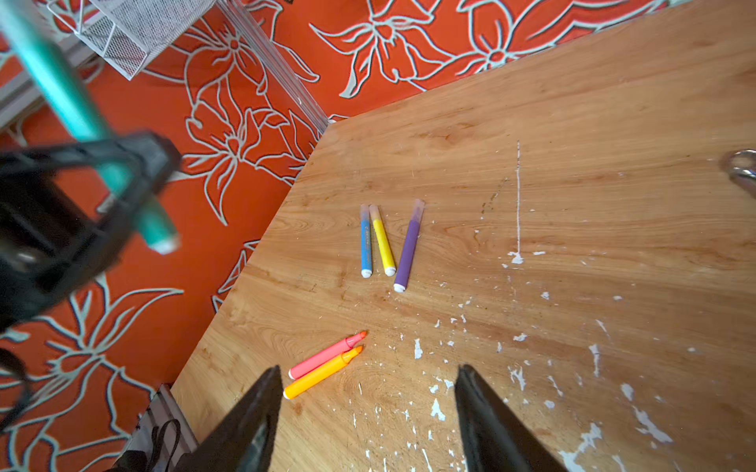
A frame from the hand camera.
### Would moving the gripper ahead by 20 cm carry its fingertips past the blue pen at x=363, y=207?
no

### Is the purple pen at x=413, y=231 to the left of the tool center point of the end effector?
no

### Is 40 cm forward too far, in the sense that the gripper's fingertips would go past the purple pen at x=413, y=231?
yes

